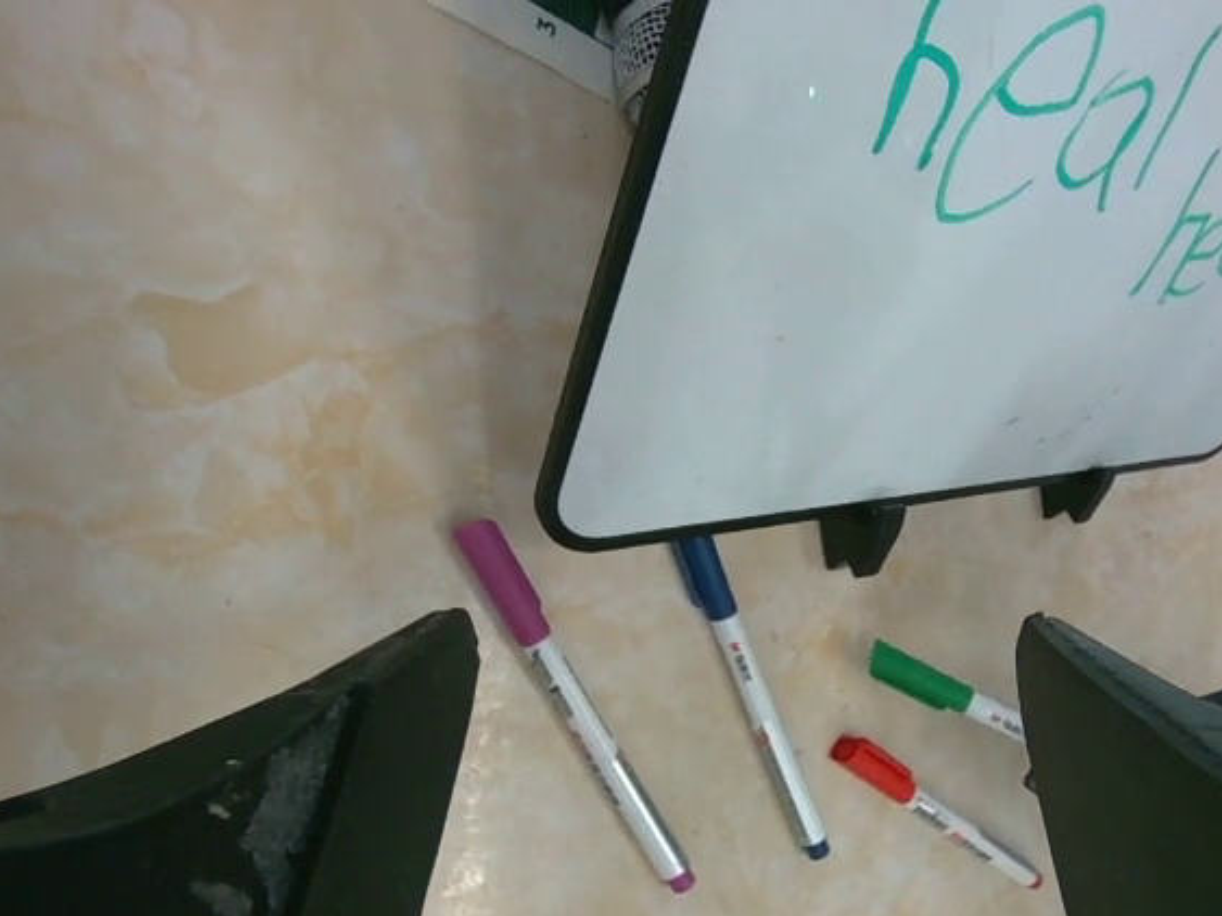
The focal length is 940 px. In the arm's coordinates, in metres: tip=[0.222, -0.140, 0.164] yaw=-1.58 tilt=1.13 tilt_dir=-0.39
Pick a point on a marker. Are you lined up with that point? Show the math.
Marker: at (482, 543)
Spot straight below the gripper: (405, 642)
Error right in the image ≈ 0.018 m
Error up in the image ≈ 0.028 m
Image right, in the arm's axes = (cos(yaw), sin(yaw)) = (cos(-1.58), sin(-1.58)) = (-0.009, -1.000)
Image up, in the arm's axes = (-sin(yaw), cos(yaw)) = (1.000, -0.009)
Move = error right × image right + error up × image up = 0.018 × (-0.009, -1.000) + 0.028 × (1.000, -0.009) = (0.028, -0.018) m
New position = tip + move = (0.222, -0.140) + (0.028, -0.018) = (0.250, -0.158) m
Distance to move = √(0.028² + (-0.018)²) = 0.033 m
Lined up (within 0.02 m)? 0.033 ≥ 0.02, so no
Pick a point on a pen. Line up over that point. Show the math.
Pen: at (860, 754)
Spot straight below the gripper: (405, 642)
Error right in the image ≈ 0.174 m
Error up in the image ≈ -0.042 m
Image right, in the arm's axes = (cos(yaw), sin(yaw)) = (cos(-1.58), sin(-1.58)) = (-0.009, -1.000)
Image up, in the arm's axes = (-sin(yaw), cos(yaw)) = (1.000, -0.009)
Move = error right × image right + error up × image up = 0.174 × (-0.009, -1.000) + (-0.042) × (1.000, -0.009) = (-0.044, -0.174) m
New position = tip + move = (0.222, -0.140) + (-0.044, -0.174) = (0.178, -0.314) m
Distance to move = √((-0.044)² + (-0.174)²) = 0.179 m
Lined up already (within 0.02 m)? 0.179 ≥ 0.02, so no
